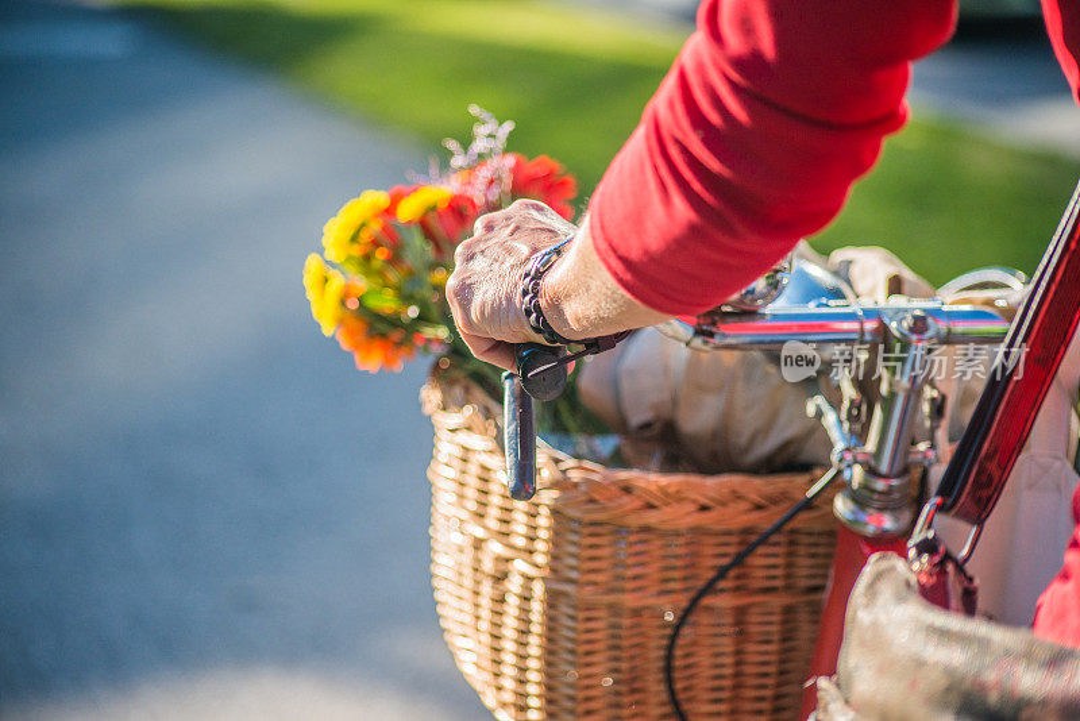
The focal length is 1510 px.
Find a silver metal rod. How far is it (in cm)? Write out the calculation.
Pixel: (834, 326)
Opposite edges: (662, 331), (1005, 320)
Apparent size = √((1005 − 662)² + (331 − 320)²) = 343 px
True size ≈ 21.0 cm
Distance from the camera = focal length × true size / apparent size = 1510 × 21.0 / 343 = 92.4 cm
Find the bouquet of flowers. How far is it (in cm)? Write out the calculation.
Pixel: (417, 251)
Opposite edges: (339, 343), (512, 124)
Apparent size = √((512 − 339)² + (343 − 124)²) = 279 px
True size ≈ 21.1 cm
Distance from the camera = focal length × true size / apparent size = 1510 × 21.1 / 279 = 114.2 cm
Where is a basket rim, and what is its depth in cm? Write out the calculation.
Pixel: (620, 484)
Opposite edges: (425, 411), (818, 524)
Apparent size = √((818 − 425)² + (524 − 411)²) = 409 px
True size ≈ 26.7 cm
Distance from the camera = focal length × true size / apparent size = 1510 × 26.7 / 409 = 98.6 cm
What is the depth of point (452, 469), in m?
1.05
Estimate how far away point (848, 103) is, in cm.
69.4
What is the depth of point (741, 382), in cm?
112.4
